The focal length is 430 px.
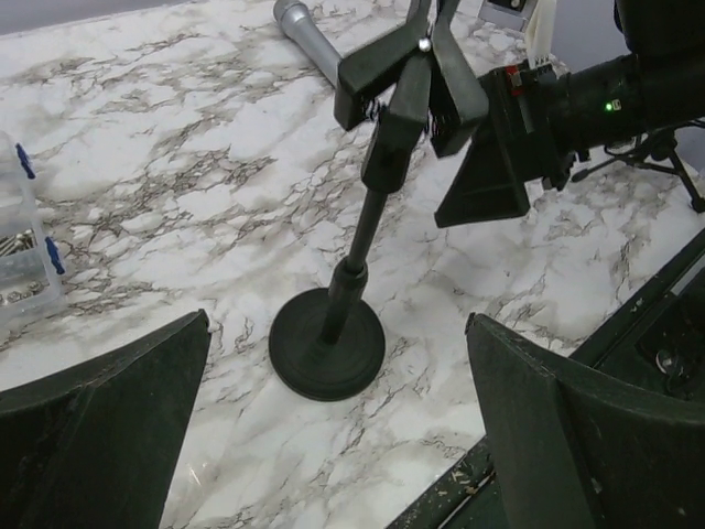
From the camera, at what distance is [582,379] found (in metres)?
0.087

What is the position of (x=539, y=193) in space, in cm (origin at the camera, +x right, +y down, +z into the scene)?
(24.3, -10.1, 56.8)

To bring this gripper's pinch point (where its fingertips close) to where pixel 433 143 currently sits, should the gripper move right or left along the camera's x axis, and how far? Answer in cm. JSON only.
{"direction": "right", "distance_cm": 3.5}

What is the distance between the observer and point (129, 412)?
0.099 m

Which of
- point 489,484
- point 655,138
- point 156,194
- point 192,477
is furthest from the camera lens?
point 655,138

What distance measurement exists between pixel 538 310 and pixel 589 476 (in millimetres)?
437

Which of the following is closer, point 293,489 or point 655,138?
point 293,489

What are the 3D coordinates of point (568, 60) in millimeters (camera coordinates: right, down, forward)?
(376, -369, 752)

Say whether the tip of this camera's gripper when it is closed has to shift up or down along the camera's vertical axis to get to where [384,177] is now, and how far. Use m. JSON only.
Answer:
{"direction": "up", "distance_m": 0.060}

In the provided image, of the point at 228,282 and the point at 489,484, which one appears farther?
the point at 228,282

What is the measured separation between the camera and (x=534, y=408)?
3.70 inches

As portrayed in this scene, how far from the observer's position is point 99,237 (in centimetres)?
42.7

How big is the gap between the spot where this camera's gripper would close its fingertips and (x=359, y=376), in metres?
0.256

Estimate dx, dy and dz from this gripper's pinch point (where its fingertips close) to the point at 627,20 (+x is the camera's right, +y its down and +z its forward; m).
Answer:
(0.166, -0.165, 0.101)

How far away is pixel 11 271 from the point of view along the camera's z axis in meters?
0.380

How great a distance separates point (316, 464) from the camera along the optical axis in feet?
1.185

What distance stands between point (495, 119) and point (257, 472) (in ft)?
1.069

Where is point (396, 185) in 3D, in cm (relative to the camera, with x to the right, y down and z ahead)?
(1.9, -3.9, 19.9)

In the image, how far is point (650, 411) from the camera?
66 millimetres

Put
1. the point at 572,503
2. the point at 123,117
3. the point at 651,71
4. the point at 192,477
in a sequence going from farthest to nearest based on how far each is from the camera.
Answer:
the point at 123,117
the point at 192,477
the point at 651,71
the point at 572,503

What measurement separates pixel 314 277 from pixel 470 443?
8.61 inches

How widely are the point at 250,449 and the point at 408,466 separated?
136mm

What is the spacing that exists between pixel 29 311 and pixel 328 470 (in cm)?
29.7

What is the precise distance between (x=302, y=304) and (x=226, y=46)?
417 millimetres

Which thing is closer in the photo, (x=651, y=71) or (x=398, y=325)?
(x=651, y=71)

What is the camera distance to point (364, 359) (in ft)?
1.310

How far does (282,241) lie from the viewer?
1.515 ft
